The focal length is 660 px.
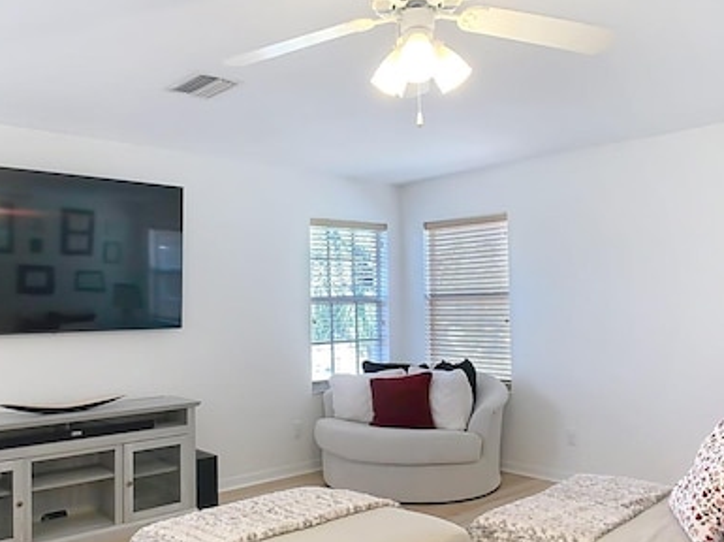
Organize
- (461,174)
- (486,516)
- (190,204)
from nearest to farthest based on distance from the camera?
(486,516)
(190,204)
(461,174)

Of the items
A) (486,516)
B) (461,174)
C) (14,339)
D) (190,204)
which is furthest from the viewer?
(461,174)

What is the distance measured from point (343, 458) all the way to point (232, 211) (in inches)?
74.8

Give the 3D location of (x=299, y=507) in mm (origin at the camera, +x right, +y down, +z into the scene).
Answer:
(-244, 926, 2497)

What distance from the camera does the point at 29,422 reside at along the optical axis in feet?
10.8

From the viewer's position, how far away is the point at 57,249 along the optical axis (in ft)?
12.5

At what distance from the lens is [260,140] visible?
4.22 m

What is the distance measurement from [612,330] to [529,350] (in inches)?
25.3

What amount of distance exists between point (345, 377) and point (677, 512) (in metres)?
2.79

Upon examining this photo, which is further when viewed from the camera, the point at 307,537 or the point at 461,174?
the point at 461,174

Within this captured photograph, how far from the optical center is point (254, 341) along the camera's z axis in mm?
4759

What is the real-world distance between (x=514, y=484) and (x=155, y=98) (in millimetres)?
3387

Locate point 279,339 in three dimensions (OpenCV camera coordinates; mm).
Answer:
(-625, 521, 4900)

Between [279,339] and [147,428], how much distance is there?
4.49ft

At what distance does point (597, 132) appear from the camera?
4.23 metres

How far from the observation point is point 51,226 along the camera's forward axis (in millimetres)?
3789

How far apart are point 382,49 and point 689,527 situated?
2140 millimetres

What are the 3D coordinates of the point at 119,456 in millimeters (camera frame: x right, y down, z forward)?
(-1367, 1043, 3571)

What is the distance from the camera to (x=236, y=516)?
2.39m

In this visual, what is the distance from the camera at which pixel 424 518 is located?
2452 millimetres

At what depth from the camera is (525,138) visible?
4.32 m

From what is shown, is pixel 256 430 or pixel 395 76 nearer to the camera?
pixel 395 76

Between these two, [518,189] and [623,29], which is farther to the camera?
[518,189]
